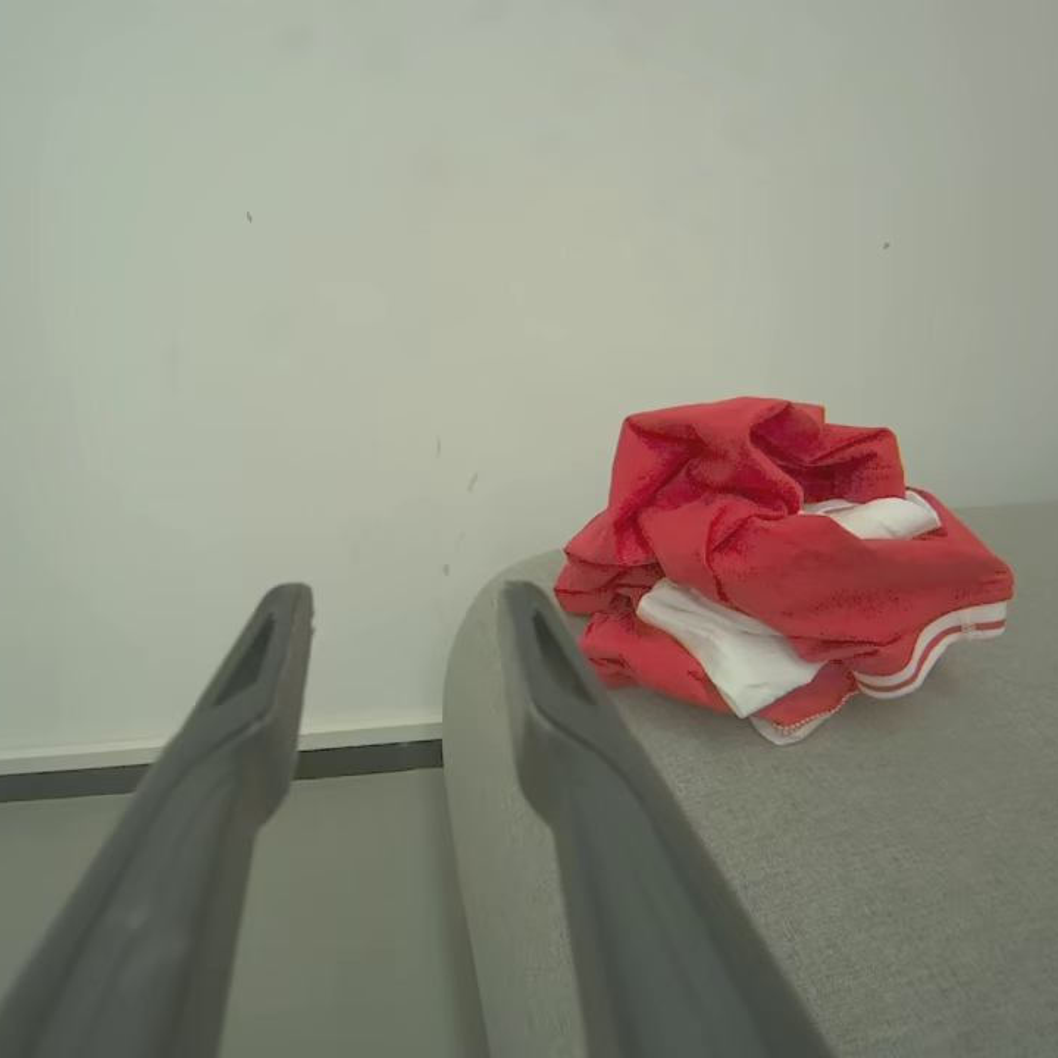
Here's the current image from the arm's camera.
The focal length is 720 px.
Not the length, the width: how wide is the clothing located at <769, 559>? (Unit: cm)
Probably around 18.0 centimetres.
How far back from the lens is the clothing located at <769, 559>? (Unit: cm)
30.7 centimetres from the camera.
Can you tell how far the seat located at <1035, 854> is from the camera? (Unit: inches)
Maybe 10.3 inches.
